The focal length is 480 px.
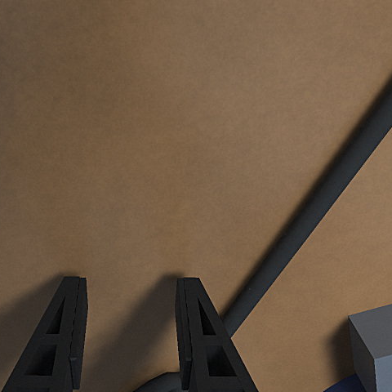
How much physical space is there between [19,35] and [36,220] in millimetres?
48

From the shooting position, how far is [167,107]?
113mm

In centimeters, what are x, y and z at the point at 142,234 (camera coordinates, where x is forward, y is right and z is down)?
(13.1, -1.5, 1.1)

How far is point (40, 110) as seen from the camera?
107mm

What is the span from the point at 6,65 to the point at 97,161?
0.102 feet

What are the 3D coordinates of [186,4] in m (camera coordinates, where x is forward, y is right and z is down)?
(0.101, -0.002, -0.040)

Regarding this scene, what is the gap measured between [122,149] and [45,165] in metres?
0.019

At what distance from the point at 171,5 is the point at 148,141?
3.1 cm

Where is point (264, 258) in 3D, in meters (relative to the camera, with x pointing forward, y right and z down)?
(0.142, 0.020, 0.018)

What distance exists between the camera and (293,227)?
133 mm

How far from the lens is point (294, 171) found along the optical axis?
0.420ft

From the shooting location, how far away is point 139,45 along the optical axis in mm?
104

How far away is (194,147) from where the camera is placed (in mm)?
119

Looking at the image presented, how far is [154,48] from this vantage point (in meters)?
0.105

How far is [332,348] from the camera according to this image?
0.551ft

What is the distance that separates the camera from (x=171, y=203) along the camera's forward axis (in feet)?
0.416
